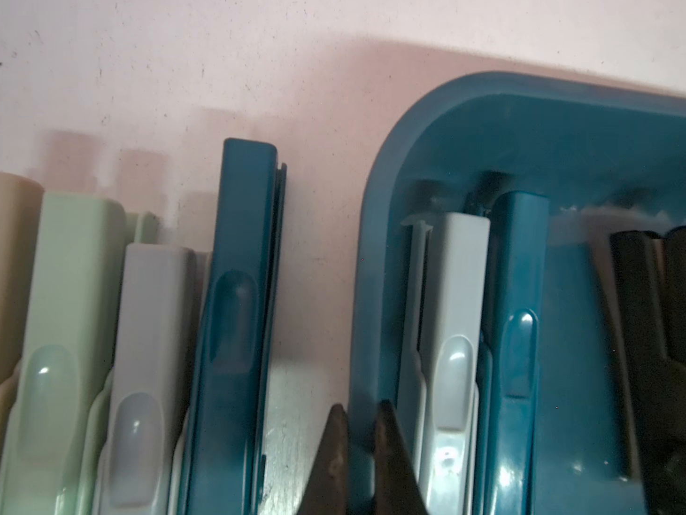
how far away is the spot at [520, 339] from the camera in this shot Answer: Its depth is about 140 mm.
How far does the camera sit from the spot at [43, 177]? Answer: Maybe 135 mm.
Please report the distance between the lens and the spot at [347, 34]. Answer: About 163 mm.
Give me the direct distance from the spot at [347, 34] to the spot at [244, 49]. Answer: Estimated: 53 mm.
What's the distance from my viewpoint to the spot at [85, 426]? Answer: Looks like 107 mm.
Depth reading at the spot at [550, 153]? Answer: 136 mm.
how far away is the spot at [120, 378] from the camera in this shot Answer: Estimated at 108 mm.
